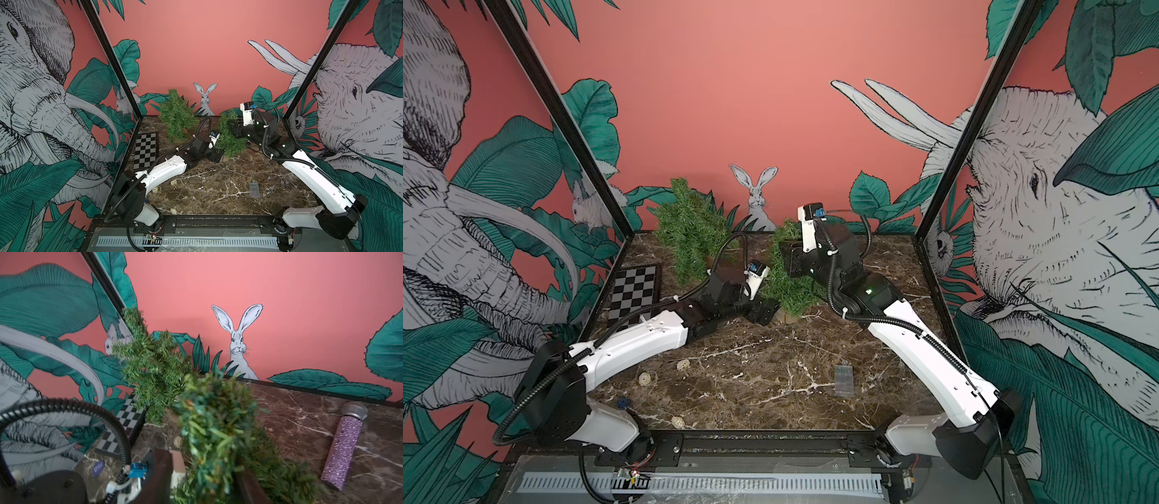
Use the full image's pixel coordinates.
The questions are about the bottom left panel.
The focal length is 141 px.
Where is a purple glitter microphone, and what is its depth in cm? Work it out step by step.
Position in the image: (342, 448)
Edge pixels: (329, 486), (358, 401)
Size in pixels = sqrt((358 - 329)^2 + (486 - 401)^2) = 90 px
Actual size ≈ 23.3 cm
Depth = focal length * actual size / size in pixels = 141 * 23.3 / 90 = 36.5 cm
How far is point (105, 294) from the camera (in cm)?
61.7
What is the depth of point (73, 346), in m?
0.545
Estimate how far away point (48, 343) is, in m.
0.485
